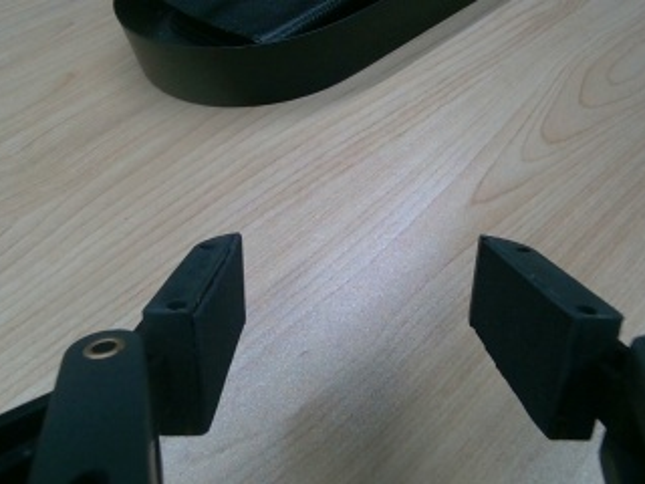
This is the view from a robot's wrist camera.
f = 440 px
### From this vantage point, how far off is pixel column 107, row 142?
20.7 centimetres.

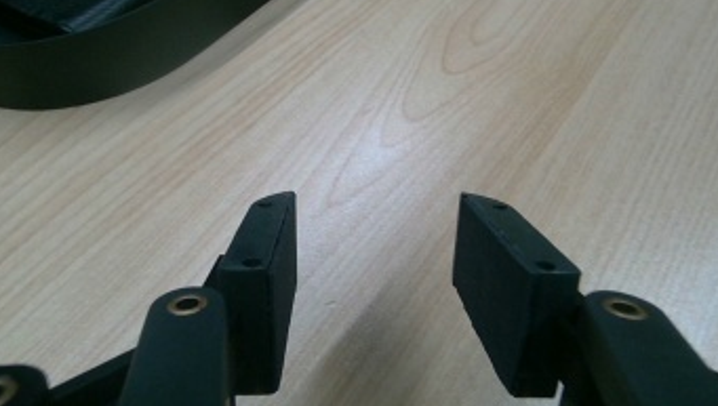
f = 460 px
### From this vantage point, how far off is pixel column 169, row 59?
18.3 centimetres.

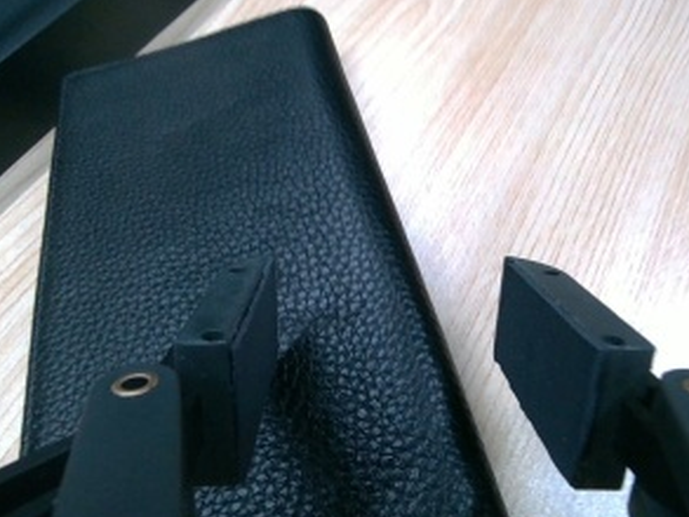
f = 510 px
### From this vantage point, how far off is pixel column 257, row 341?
8.1 centimetres.

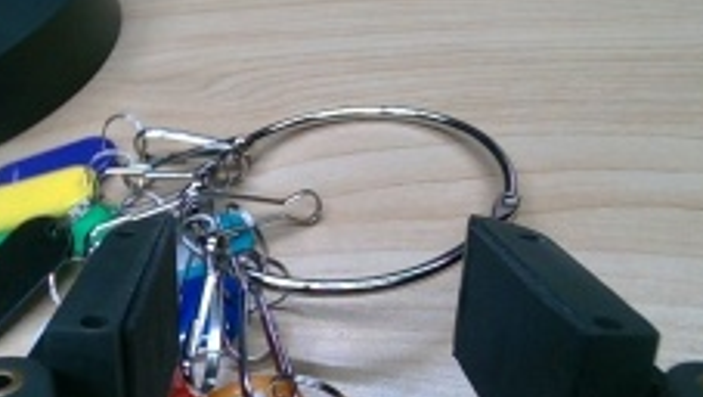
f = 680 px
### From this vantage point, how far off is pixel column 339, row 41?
25.1 centimetres.

